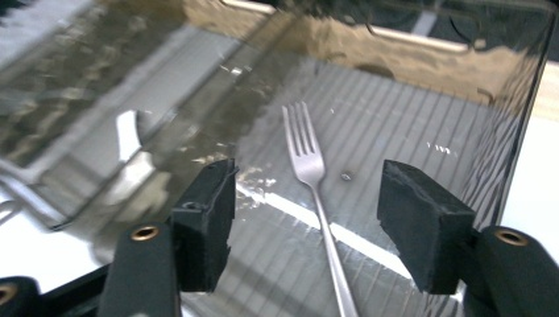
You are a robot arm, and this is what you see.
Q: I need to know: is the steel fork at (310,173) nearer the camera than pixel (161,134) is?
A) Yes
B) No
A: B) No
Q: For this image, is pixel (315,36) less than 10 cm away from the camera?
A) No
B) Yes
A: A) No
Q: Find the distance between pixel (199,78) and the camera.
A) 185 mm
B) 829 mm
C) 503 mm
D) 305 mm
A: D) 305 mm
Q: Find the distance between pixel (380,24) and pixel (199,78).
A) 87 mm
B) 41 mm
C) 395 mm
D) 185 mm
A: D) 185 mm
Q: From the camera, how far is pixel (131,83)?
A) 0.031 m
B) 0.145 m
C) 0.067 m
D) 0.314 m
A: D) 0.314 m
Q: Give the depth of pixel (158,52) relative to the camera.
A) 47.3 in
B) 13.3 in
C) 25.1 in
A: B) 13.3 in
